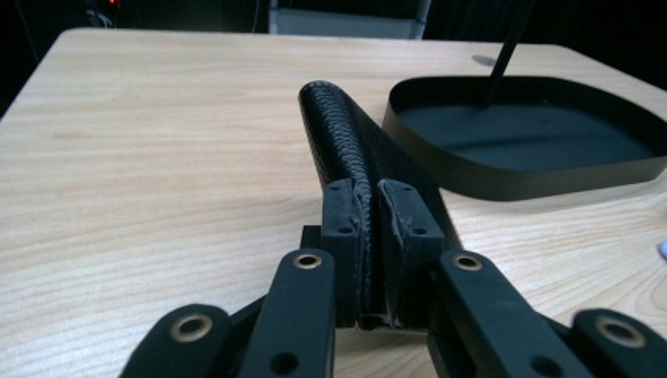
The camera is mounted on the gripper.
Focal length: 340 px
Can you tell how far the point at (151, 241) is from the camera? Estimated at 0.184 metres.
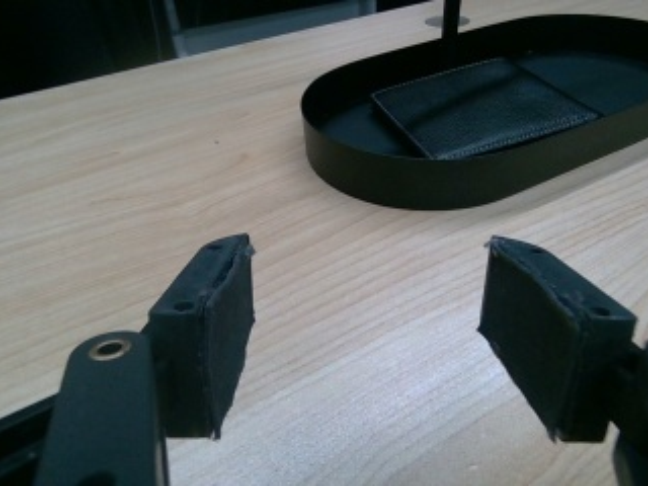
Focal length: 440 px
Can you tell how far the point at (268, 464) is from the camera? Estimated at 0.138 metres.
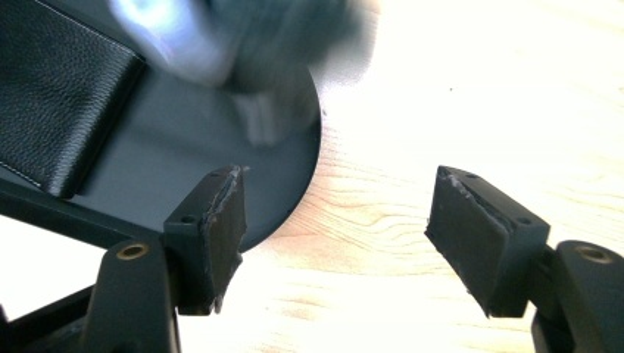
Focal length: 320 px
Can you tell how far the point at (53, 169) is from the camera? Estimated at 0.188 metres.
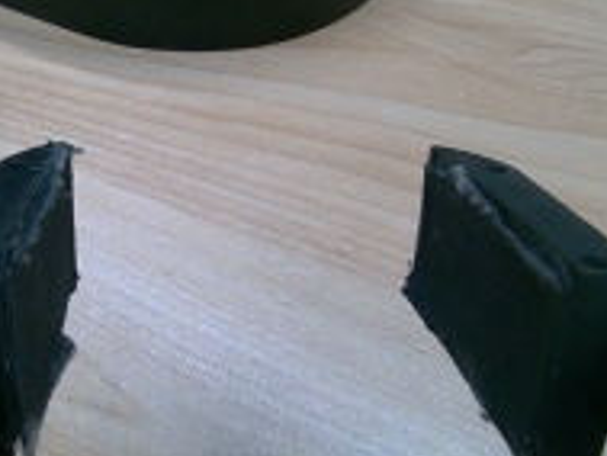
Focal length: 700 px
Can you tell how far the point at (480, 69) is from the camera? Estimated at 0.213 metres.
